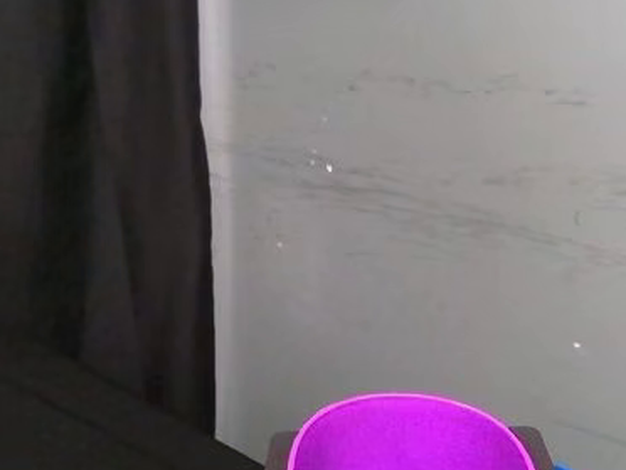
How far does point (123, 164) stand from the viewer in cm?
85.3

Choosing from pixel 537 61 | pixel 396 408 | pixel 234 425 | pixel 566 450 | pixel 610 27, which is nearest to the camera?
pixel 396 408

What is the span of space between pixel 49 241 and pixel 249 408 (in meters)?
0.385

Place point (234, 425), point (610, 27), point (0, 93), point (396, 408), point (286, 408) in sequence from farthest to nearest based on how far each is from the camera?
point (234, 425)
point (286, 408)
point (0, 93)
point (610, 27)
point (396, 408)

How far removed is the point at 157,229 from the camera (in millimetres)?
887

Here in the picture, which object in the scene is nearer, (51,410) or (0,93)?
(51,410)

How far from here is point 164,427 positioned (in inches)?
23.24

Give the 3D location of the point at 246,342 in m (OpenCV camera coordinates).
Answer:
(-0.096, 0.158, 0.979)

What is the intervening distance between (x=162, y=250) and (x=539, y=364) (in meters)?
0.501

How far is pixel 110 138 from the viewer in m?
0.838

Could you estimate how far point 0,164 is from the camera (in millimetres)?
764

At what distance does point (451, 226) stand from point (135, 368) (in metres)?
0.476

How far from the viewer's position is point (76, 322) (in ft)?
2.859

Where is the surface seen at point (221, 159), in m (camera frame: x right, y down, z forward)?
(-0.125, -0.104, 0.926)

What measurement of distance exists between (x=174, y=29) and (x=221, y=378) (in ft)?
1.696

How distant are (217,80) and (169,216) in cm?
19.3

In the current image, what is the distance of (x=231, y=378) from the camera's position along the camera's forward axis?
3.350 ft

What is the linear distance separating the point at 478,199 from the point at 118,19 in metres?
0.477

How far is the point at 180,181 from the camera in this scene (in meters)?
0.881

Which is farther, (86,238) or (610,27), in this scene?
(86,238)

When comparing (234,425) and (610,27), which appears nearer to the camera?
(610,27)

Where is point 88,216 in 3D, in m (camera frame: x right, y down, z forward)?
(-0.280, -0.023, 0.848)

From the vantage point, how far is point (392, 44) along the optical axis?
709 millimetres
